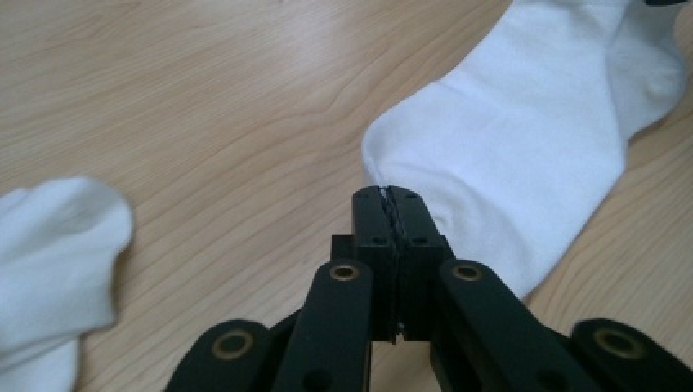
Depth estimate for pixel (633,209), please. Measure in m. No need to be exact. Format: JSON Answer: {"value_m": 0.15}
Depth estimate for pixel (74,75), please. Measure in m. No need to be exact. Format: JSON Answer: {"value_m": 0.20}
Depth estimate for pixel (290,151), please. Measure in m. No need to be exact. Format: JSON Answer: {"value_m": 0.17}
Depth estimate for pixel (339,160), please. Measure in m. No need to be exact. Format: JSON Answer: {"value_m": 0.17}
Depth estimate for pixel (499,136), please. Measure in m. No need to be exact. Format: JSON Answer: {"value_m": 0.14}
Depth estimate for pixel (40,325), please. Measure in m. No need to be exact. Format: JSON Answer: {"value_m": 0.12}
